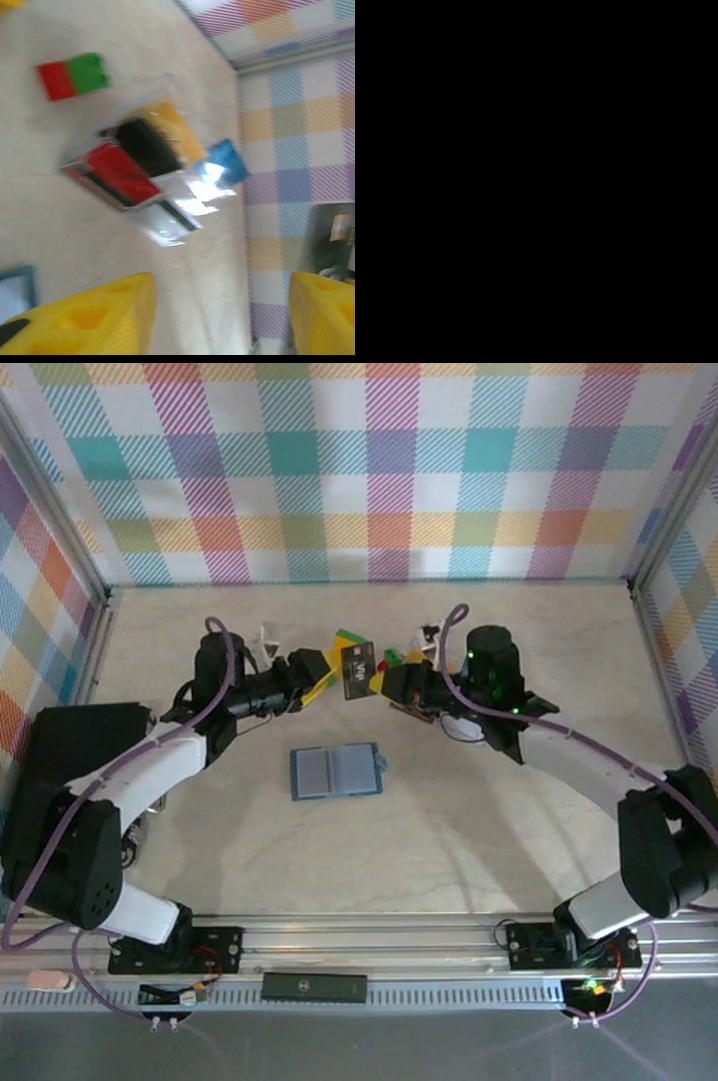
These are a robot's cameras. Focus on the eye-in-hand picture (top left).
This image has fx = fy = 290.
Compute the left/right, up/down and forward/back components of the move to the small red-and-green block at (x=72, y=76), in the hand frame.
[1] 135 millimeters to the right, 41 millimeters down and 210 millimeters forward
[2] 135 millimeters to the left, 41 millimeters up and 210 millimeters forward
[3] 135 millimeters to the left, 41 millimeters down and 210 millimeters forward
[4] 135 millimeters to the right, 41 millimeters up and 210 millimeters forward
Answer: [2] 135 millimeters to the left, 41 millimeters up and 210 millimeters forward
